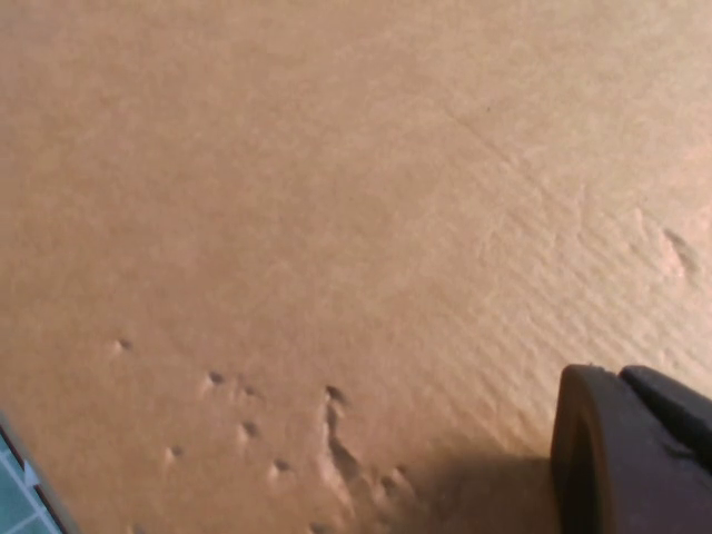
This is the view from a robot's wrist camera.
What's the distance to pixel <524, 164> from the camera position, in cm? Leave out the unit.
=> 16.0
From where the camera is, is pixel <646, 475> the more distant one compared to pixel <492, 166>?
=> no
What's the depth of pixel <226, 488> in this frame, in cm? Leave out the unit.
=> 11.2
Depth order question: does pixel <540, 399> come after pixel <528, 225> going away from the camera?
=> no
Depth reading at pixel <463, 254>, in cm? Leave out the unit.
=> 14.3
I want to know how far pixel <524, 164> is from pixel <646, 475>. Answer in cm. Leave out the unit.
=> 9.3
